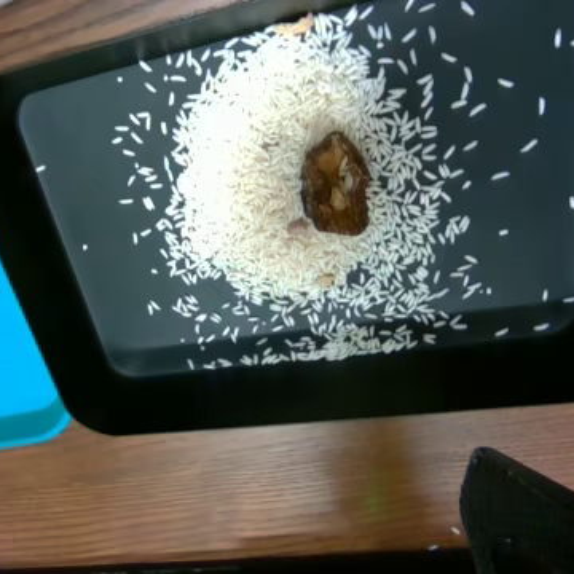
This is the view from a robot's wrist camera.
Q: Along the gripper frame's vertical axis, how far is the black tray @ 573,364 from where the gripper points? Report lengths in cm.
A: Down 6 cm.
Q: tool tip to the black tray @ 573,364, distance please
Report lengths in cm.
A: 22 cm.
